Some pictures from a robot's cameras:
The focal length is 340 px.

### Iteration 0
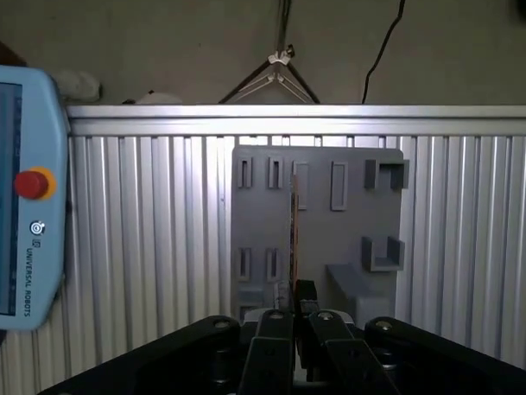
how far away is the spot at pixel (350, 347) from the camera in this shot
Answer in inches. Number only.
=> 3.7
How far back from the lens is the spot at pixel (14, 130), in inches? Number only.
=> 14.6
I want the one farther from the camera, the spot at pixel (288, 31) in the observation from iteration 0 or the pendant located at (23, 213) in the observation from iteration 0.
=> spot at pixel (288, 31) in the observation from iteration 0

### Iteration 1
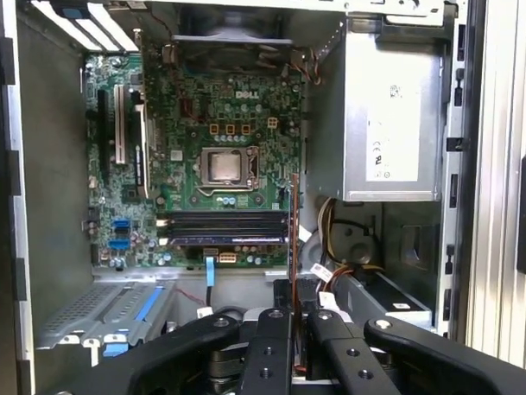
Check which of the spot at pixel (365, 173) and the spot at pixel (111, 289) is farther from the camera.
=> spot at pixel (111, 289)
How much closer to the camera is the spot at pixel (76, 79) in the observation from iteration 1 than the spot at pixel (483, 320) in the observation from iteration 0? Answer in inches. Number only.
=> 2.3
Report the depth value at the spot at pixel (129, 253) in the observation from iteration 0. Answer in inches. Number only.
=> 16.7
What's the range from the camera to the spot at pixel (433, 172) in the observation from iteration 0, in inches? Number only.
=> 16.5
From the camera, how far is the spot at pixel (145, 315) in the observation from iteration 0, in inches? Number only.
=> 16.9
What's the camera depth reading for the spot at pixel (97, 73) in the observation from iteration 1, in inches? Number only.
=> 15.0
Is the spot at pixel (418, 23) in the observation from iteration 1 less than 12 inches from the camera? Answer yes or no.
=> yes
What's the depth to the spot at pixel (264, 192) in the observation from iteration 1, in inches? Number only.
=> 16.0
